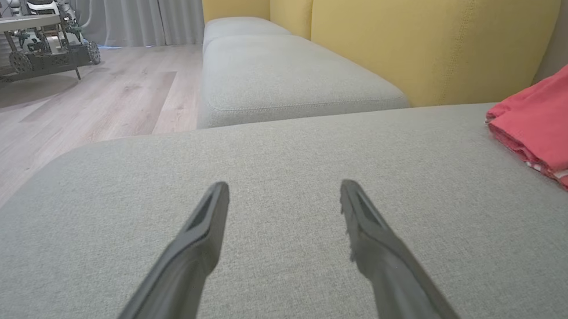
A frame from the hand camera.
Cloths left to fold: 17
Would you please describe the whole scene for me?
The view looks across a grey upholstered sofa with yellow back cushions, and a folded red cloth lies at the right edge. Two dark gripper fingers reach in from the bottom. In the background there is a pale wood-look floor, a grey curtain and some wheeled equipment at the upper left.
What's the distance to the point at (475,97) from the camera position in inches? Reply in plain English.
Its depth is about 28.0 inches.
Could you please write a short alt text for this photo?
A gripper's two dark fingers reach over a grey cushioned seat with a red cloth at the right edge.
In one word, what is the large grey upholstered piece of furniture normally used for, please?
Sitting
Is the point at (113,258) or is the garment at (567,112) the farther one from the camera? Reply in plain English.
The garment at (567,112).
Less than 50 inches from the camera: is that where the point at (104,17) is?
No.
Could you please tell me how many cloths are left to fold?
17 cloths
